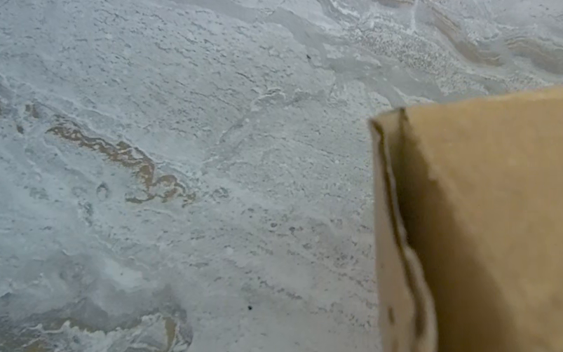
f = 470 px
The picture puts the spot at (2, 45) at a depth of 27 cm.
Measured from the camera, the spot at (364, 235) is 21 cm away.
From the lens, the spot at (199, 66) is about 26 cm away.
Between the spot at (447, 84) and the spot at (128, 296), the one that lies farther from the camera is the spot at (447, 84).
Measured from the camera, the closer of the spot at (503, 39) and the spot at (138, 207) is the spot at (138, 207).
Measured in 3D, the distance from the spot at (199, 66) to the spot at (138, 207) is 8 cm.
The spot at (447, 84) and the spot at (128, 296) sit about 18 cm from each other.
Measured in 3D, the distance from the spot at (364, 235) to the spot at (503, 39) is 16 cm.
